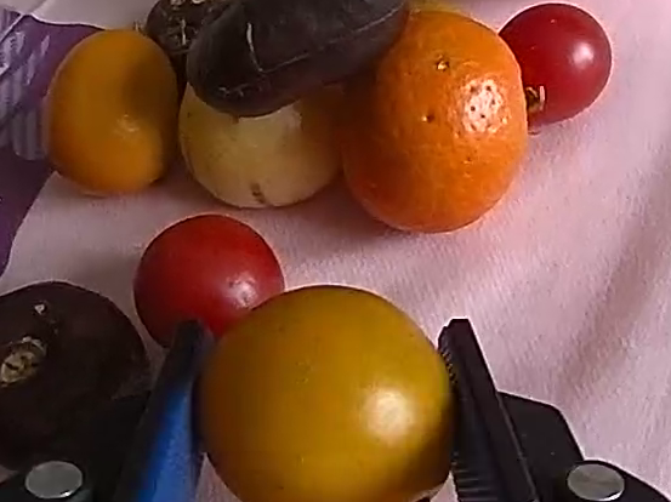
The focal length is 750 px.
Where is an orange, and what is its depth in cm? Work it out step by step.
Position in the image: (433, 121)
Edge pixels: (432, 11), (432, 230)
Size in the image = 230 - 11 = 219 px
Physical size ≈ 4.4 cm
Depth = focal length * physical size / size in the image = 750 * 4.4 / 219 = 15.1 cm
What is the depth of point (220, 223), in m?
0.149
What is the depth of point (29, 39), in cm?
24.2
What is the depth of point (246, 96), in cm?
13.8
